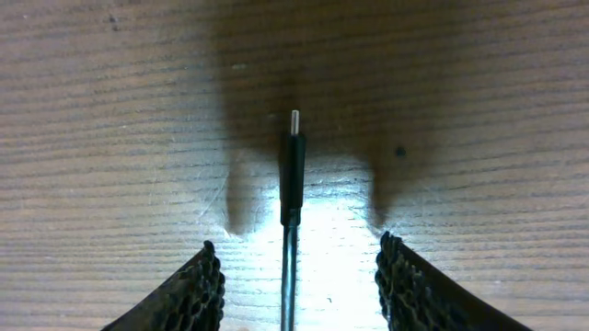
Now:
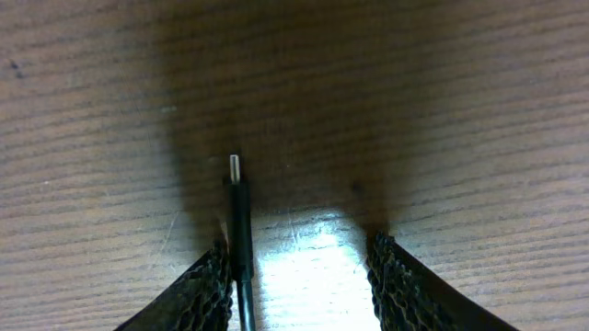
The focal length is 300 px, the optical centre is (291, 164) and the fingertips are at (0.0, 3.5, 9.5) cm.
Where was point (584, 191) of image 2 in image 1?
out of view
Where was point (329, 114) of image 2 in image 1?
[382, 81]
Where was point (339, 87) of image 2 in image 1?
[395, 57]
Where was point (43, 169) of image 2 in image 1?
[123, 114]
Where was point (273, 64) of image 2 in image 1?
[337, 31]
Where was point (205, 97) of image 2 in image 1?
[273, 58]
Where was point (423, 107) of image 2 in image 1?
[472, 80]
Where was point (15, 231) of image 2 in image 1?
[91, 168]
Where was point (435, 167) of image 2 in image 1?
[476, 140]
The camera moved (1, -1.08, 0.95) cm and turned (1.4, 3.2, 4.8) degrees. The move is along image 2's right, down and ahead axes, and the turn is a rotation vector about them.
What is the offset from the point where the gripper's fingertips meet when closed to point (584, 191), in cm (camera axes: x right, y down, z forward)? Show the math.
Match in image 1: out of view, so can't triangulate
Depth by eye ≈ 8.9 cm
Right of the camera = (x - centre x) * depth / focal length = (584 - 291) * 8.9 / 300 = 8.7 cm
Down from the camera = (y - centre y) * depth / focal length = (191 - 164) * 8.9 / 300 = 0.8 cm
Offset = (right, down, depth) - fingertips = (8.7, 0.8, 8.9) - (0.0, 3.5, 9.5) = (8.7, -2.7, -0.6) cm
Between the fingers? no
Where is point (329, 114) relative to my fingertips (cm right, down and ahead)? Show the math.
Match in image 1: (382, 81)
Lens distortion: small
Without the rotation = (382, 81) rotated by (-1.4, -3.2, -4.8) degrees = (357, 84)
Parallax in y = 84 - 114 = -30 px
Pixels from centre = 84 - 164 = -80 px
Depth = (focal length * move down - pixels from centre * move ahead) / parallax = (300 * (-1.08) - (-80) * 0.95) / (-30) = (-324 - (-76)) / (-30) = -248 / (-30) = 8.3 cm
Right of the camera = (x - centre x) * depth / focal length = (329 - 291) * 8.3 / 300 = 1.1 cm
Down from the camera = (y - centre y) * depth / focal length = (114 - 164) * 8.3 / 300 = -1.4 cm
Offset = (right, down, depth) - fingertips = (1.1, -1.4, 8.3) - (0.0, 3.5, 9.5) = (1.1, -4.9, -1.2) cm
Between the fingers? no
